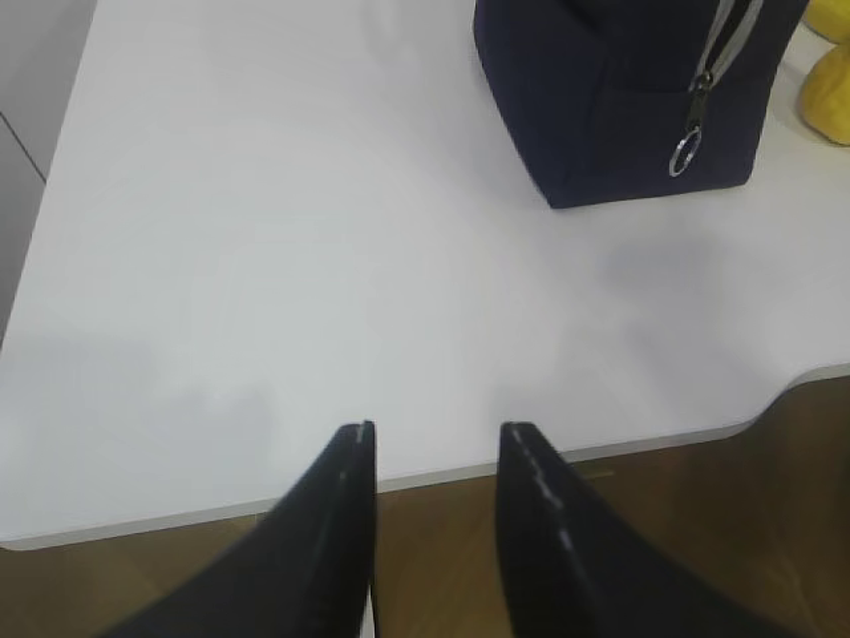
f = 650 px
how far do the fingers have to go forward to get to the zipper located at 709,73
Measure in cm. About 28.7 cm
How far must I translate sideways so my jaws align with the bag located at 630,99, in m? 0.112 m right
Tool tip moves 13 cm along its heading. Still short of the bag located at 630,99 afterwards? Yes
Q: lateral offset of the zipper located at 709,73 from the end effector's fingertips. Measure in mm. 155 mm right
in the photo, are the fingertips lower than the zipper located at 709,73 Yes
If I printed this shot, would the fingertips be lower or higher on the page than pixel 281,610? Higher
